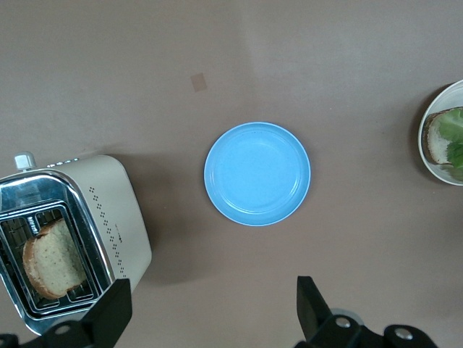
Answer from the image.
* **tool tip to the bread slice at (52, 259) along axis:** 20.1cm
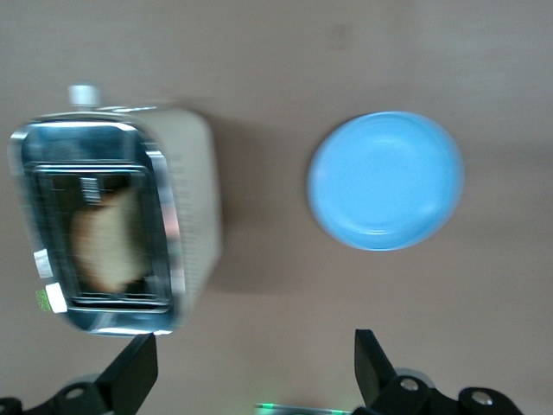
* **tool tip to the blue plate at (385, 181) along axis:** 32.1cm
